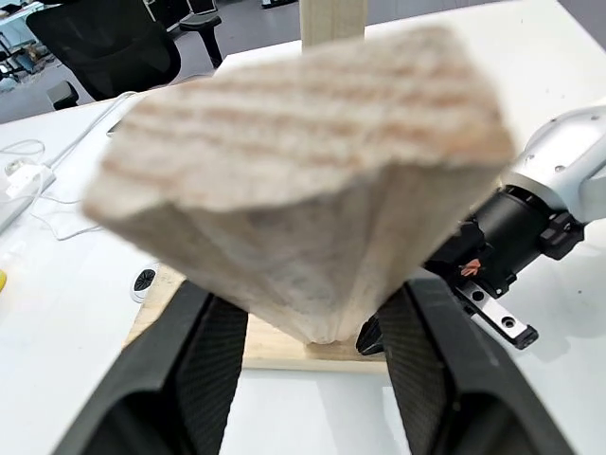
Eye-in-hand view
The depth of the spot at column 33, row 208 is 0.395 m.
The depth of the spot at column 60, row 327 is 0.272 m.
The depth of the spot at column 170, row 303 is 0.066 m.
